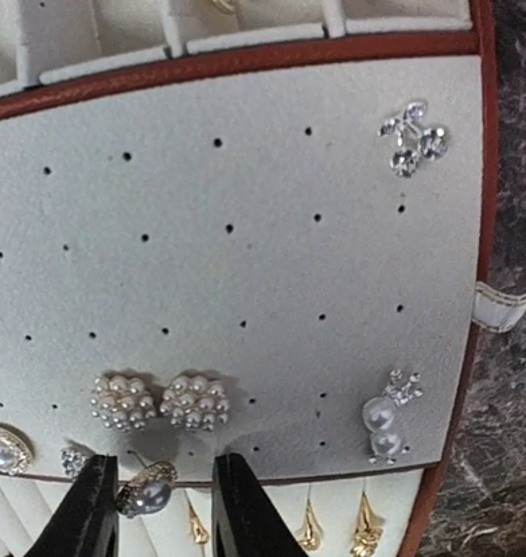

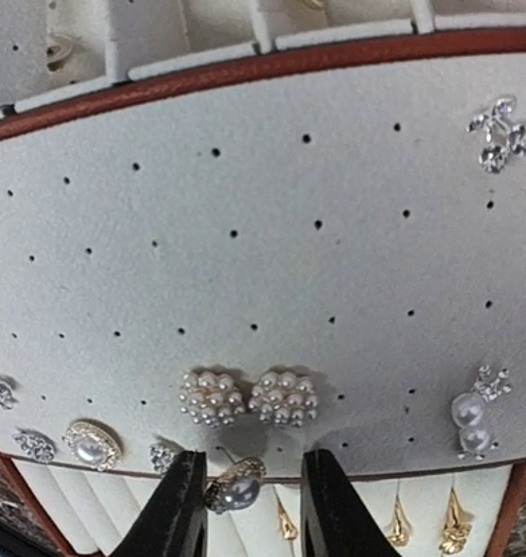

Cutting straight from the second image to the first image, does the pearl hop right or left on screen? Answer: left
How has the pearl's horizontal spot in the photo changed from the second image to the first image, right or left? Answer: left
